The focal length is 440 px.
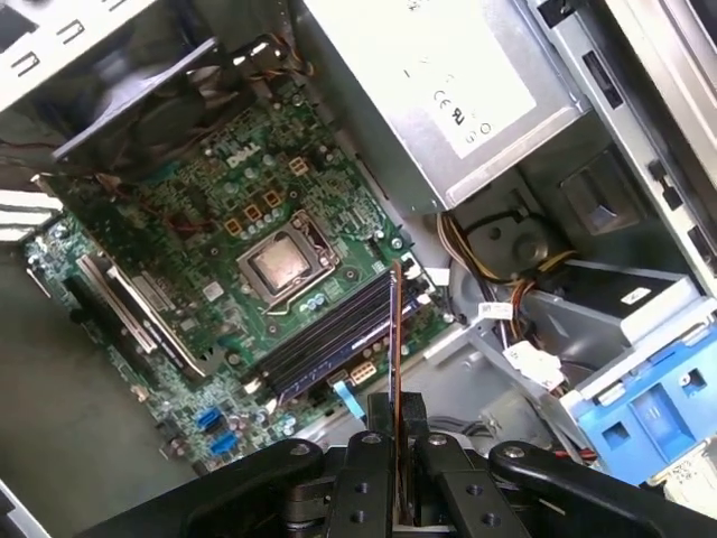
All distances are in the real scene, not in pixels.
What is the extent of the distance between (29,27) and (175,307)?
0.172 metres

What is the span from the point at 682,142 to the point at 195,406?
356mm

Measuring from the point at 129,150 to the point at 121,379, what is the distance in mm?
199

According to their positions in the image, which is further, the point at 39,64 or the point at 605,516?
the point at 39,64

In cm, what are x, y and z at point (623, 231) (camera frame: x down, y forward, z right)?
(-2.4, 25.2, 15.2)

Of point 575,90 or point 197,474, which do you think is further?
point 197,474

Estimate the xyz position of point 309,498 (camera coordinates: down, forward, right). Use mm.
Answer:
(52, 102, -12)

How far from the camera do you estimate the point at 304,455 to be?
10.7cm

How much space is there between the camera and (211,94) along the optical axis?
9.33 inches

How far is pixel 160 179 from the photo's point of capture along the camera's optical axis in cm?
33.4

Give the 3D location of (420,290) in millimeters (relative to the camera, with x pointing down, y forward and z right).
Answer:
(13, 334, 46)

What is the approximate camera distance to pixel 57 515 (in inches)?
9.33

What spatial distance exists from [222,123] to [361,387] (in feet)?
0.726

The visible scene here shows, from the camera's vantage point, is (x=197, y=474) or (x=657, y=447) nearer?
(x=657, y=447)

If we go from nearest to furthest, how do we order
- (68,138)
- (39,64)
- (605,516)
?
(605,516)
(39,64)
(68,138)

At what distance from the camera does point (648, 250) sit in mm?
235

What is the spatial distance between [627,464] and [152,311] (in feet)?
0.891

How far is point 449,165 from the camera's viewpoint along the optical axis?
0.660 feet

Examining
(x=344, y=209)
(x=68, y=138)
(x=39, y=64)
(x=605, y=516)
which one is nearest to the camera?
(x=605, y=516)

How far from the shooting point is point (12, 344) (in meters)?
0.282

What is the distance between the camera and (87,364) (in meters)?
0.329

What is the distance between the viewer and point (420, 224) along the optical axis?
14.01 inches

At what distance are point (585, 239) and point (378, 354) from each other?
0.175 meters
